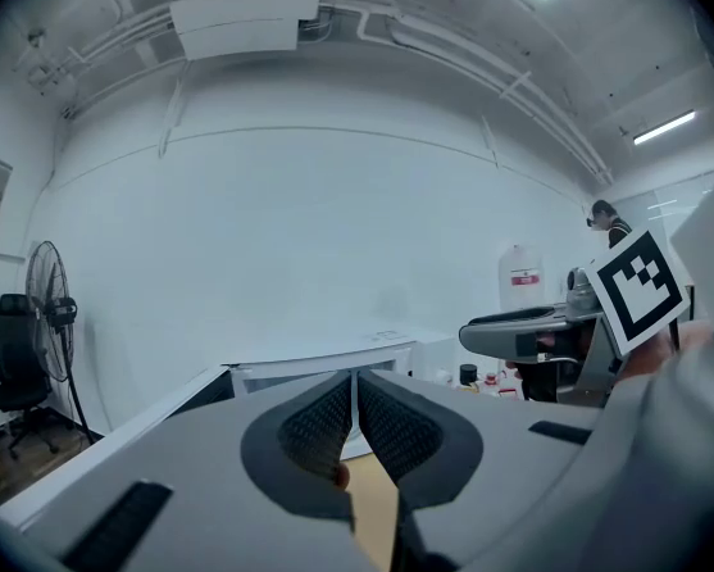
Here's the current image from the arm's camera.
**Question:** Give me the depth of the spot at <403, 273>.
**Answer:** I'd estimate 107.7 centimeters.

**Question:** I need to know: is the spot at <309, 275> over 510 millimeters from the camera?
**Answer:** yes

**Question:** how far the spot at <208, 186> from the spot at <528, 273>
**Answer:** It comes to 205.7 centimeters.

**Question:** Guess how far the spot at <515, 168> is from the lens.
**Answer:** Its depth is about 147.1 centimeters.

